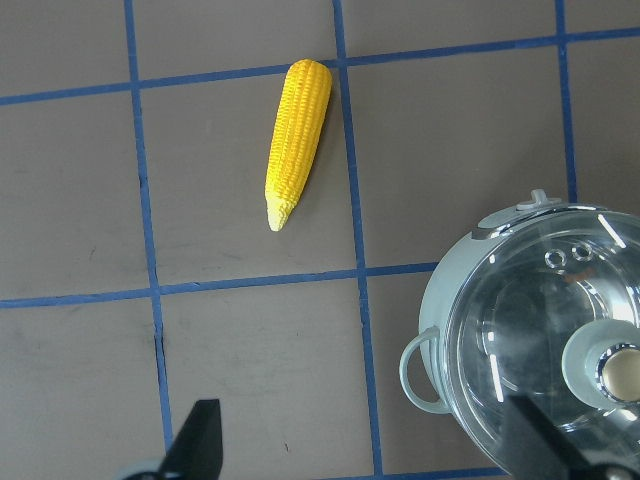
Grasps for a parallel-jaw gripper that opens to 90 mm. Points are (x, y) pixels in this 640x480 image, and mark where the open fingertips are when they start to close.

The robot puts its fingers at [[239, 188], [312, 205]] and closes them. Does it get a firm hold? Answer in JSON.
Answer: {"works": false, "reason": "off_balance"}

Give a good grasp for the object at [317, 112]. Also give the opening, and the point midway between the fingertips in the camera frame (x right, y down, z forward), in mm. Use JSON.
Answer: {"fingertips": [[264, 142], [325, 157]], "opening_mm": 70, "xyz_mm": [-33, -99, 514]}

